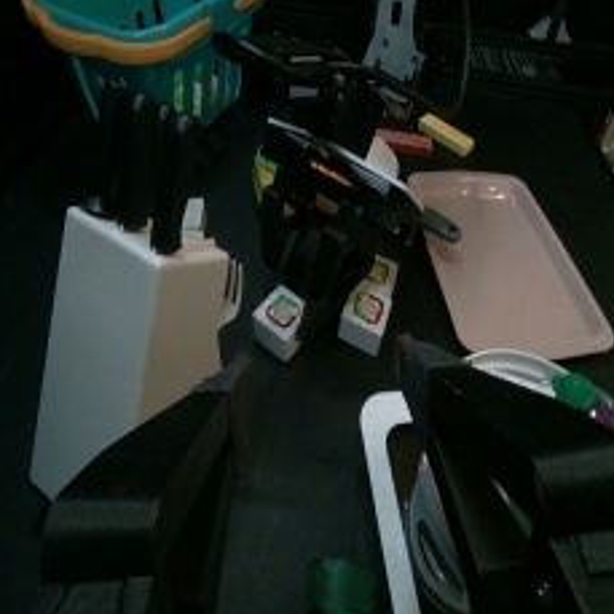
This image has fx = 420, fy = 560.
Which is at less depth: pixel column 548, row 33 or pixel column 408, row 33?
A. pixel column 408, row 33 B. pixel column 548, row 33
A.
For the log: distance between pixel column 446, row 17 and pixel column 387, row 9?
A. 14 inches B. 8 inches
B.
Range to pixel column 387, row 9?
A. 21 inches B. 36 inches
A.
